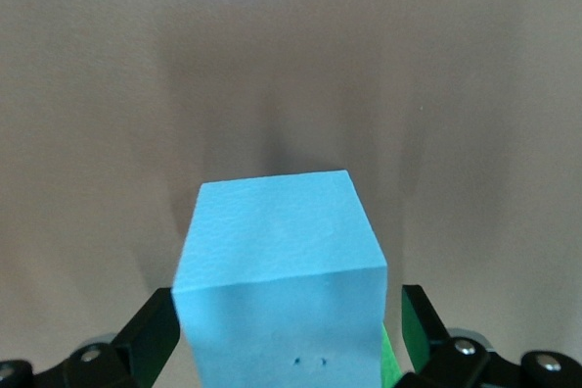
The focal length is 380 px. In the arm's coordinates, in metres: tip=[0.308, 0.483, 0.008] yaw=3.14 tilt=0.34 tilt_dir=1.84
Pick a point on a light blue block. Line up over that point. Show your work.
Light blue block: pixel (279, 290)
Going straight down, the gripper lands at: (289, 271)
Gap right in the image ≈ -0.003 m
Gap up in the image ≈ 0.050 m (measured in the arm's xy plane; from this camera angle, the point appears below the landing spot)
Image right, in the arm's axes = (cos(yaw), sin(yaw)) = (cos(3.14), sin(3.14)) = (-1.000, 0.002)
Image up, in the arm's axes = (-sin(yaw), cos(yaw)) = (-0.002, -1.000)
Move = gap right · image right + gap up · image up = -0.003 · (-1.000, 0.002) + 0.050 · (-0.002, -1.000) = (0.003, -0.050) m
Goal = tip + move = (0.308, 0.483) + (0.003, -0.050) = (0.311, 0.433) m
Distance to move = √(0.003² + (-0.050)²) = 0.050 m
Already lined up (within 0.02 m)? 0.050 ≥ 0.02, so no
